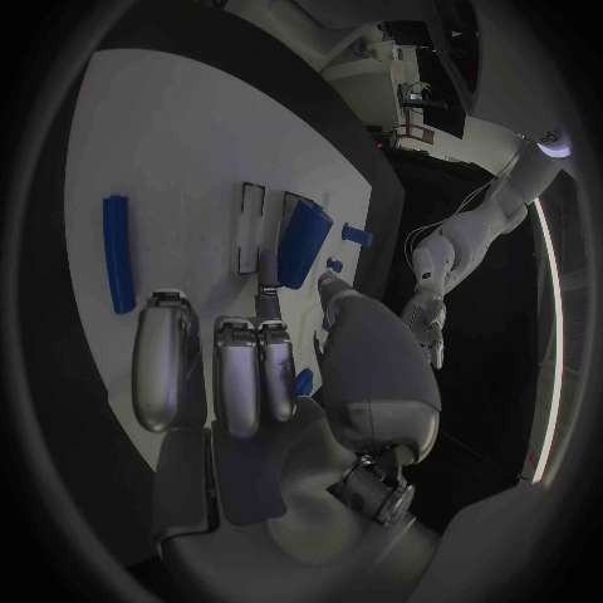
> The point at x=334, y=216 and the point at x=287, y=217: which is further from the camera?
That would be the point at x=334, y=216.
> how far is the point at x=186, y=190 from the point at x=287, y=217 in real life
Approximately 8.0 cm.
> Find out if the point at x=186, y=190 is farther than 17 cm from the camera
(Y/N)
N
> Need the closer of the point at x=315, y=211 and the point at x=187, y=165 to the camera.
It's the point at x=187, y=165.
